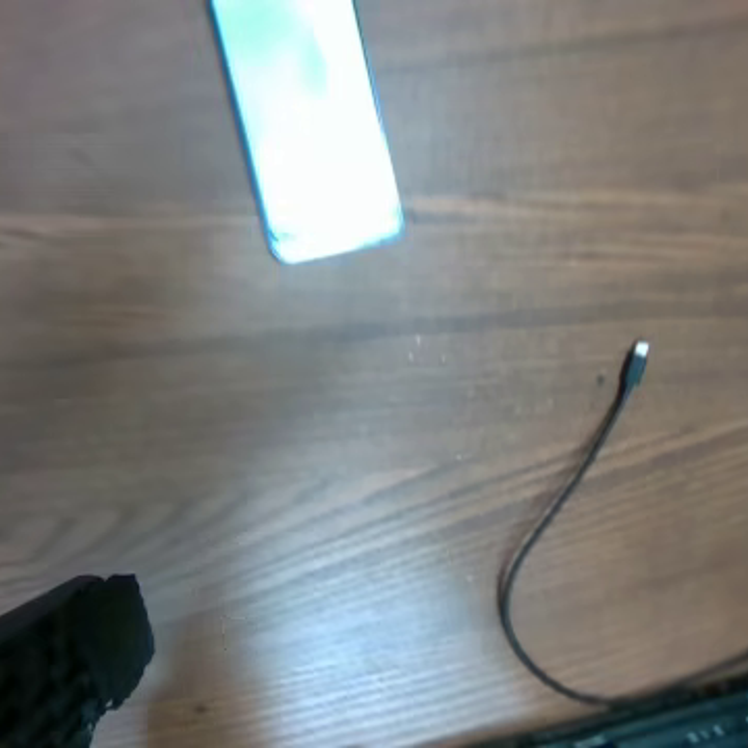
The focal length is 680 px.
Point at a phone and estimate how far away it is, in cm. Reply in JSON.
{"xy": [291, 44], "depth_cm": 34.9}
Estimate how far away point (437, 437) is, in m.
0.42
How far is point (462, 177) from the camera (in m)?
0.40
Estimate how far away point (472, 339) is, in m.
0.41
